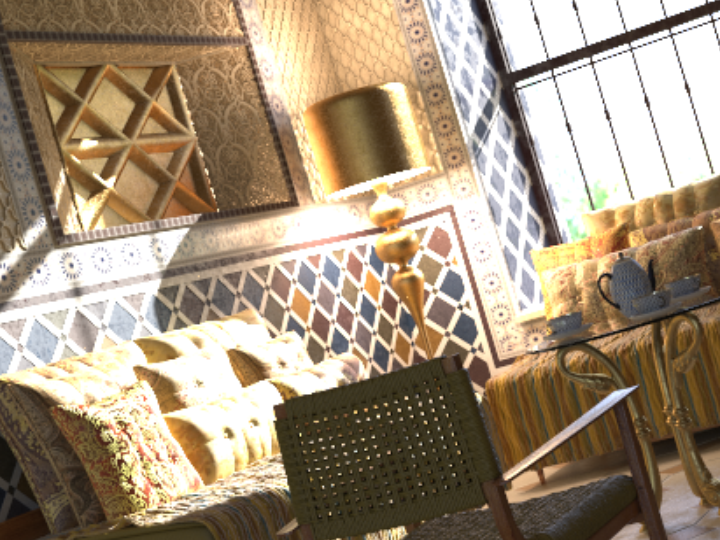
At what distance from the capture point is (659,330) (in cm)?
750

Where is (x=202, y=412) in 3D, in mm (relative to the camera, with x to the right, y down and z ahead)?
(-784, 718, 7985)

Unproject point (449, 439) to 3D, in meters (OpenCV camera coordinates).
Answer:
(0.24, 0.46, 4.22)

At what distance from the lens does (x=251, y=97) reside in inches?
418

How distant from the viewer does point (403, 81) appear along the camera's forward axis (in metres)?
11.3

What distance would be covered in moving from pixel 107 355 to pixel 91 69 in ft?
7.03

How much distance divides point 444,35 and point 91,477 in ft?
16.9

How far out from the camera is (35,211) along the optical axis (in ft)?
27.7

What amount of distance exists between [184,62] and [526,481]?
3554 millimetres

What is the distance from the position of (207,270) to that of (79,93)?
1.29m

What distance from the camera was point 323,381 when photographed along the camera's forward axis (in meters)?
8.93

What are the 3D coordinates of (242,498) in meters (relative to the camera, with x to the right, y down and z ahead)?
(-0.52, 1.03, 7.16)

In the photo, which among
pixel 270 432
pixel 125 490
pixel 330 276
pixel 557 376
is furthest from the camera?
pixel 330 276

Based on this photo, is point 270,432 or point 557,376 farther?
point 557,376

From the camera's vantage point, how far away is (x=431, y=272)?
11.4 m

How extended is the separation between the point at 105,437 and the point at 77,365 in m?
0.80

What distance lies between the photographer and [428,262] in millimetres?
11411

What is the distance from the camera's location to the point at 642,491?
4.76m

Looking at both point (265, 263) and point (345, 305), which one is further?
point (345, 305)

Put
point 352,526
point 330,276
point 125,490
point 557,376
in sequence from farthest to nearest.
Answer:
point 330,276
point 557,376
point 125,490
point 352,526

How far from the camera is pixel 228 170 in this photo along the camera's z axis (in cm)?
1041

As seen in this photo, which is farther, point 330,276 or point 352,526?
point 330,276

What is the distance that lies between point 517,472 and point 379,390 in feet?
1.47
